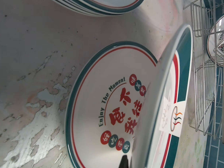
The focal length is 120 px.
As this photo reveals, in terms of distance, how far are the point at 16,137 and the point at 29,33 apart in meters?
0.091

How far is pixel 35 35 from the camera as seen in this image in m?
0.133

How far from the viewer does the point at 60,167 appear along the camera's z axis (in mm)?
149

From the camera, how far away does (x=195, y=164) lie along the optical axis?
478mm

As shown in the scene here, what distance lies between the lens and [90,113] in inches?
6.41

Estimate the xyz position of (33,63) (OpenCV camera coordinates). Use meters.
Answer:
(-0.073, -0.018, 0.133)

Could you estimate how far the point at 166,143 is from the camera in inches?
6.75

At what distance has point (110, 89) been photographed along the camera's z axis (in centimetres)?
18.0

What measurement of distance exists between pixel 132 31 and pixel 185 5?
0.254 m

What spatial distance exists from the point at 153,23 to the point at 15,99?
24.4cm

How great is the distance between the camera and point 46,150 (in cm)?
14.1

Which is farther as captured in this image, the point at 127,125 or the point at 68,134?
the point at 127,125

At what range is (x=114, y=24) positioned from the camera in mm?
187

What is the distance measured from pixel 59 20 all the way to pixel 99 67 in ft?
0.207

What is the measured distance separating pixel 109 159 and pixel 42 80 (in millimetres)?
134

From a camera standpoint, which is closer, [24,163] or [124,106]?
[24,163]

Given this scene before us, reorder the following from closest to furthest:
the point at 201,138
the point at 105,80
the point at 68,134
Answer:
the point at 68,134 → the point at 105,80 → the point at 201,138

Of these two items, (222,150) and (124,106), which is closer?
(124,106)

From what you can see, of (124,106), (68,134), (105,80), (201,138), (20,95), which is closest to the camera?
(20,95)

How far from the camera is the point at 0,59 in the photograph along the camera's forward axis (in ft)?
0.393

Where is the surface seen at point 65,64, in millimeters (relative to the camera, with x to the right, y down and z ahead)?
(-50, -20, 149)

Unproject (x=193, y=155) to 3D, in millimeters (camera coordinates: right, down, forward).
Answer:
(340, 280, 452)

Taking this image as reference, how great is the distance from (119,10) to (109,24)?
4.6 centimetres
